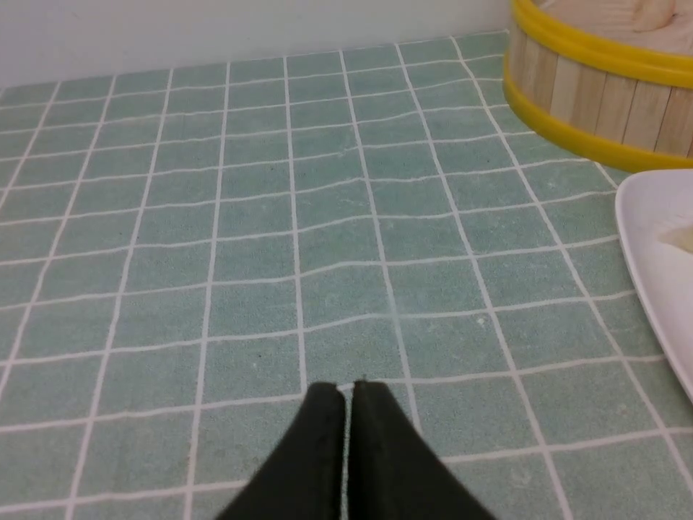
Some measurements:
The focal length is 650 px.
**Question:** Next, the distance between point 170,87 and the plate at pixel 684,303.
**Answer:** The distance of point 170,87 from the plate at pixel 684,303 is about 0.409 metres.

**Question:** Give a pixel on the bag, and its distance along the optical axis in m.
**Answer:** I'd need a view that shows the bag, and this one doesn't.

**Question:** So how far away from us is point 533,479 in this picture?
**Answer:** Point 533,479 has a depth from the camera of 0.252 metres.

